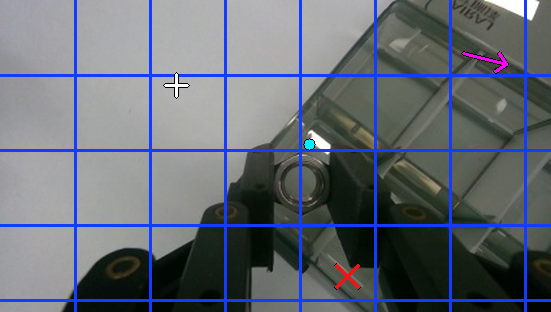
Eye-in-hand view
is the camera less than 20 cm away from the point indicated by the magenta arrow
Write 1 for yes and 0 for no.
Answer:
1
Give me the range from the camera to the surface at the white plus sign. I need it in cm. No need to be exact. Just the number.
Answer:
19
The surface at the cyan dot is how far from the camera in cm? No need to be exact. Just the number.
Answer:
17
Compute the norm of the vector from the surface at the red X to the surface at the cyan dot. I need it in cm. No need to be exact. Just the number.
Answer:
8
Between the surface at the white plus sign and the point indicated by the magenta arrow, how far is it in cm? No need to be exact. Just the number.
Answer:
19
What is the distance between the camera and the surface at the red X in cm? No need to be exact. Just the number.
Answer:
16
